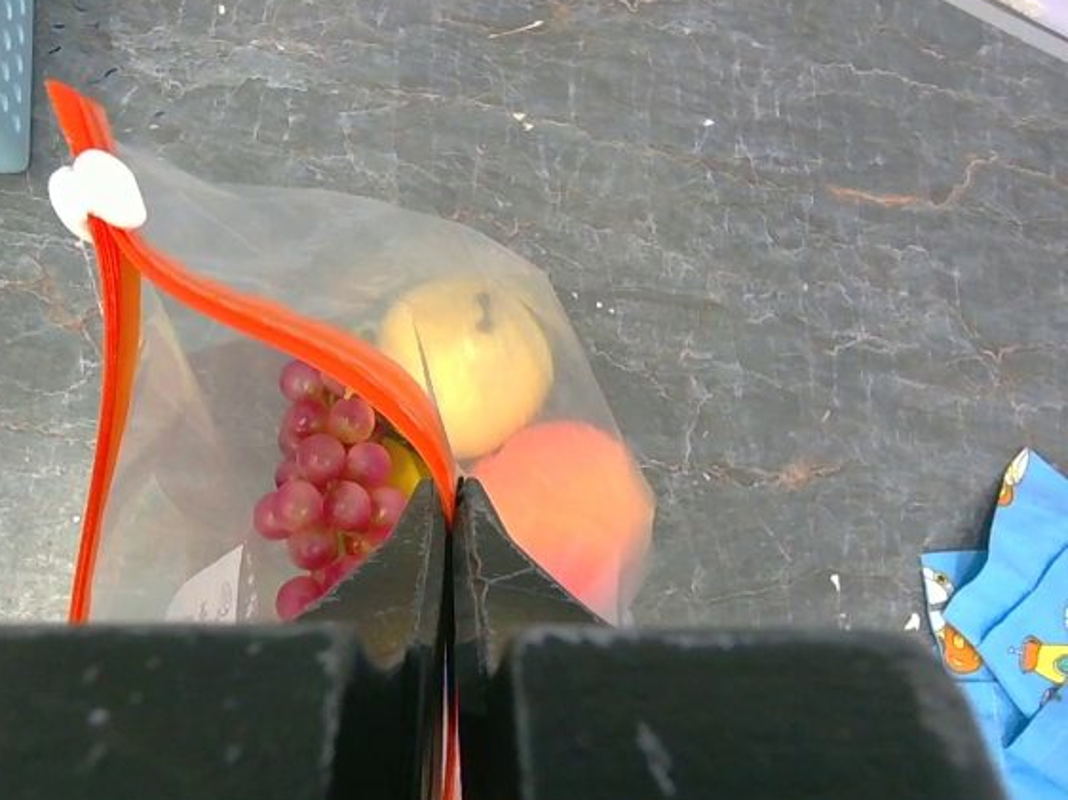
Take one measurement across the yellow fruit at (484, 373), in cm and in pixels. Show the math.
True size: about 8.5 cm
Endpoints: (423, 285), (521, 425)
Size in the image = sqrt((521 - 423)^2 + (425 - 285)^2) = 171 px
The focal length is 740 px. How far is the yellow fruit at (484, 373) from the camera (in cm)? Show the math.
Distance = focal length * true size / size in the image = 740 * 8.5 / 171 = 36.8 cm
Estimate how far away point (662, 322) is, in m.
0.387
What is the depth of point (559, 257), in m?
0.383
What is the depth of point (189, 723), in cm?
3.2
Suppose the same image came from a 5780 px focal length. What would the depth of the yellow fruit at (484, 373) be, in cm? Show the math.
Distance = focal length * true size / size in the image = 5780 * 8.5 / 171 = 287.3 cm
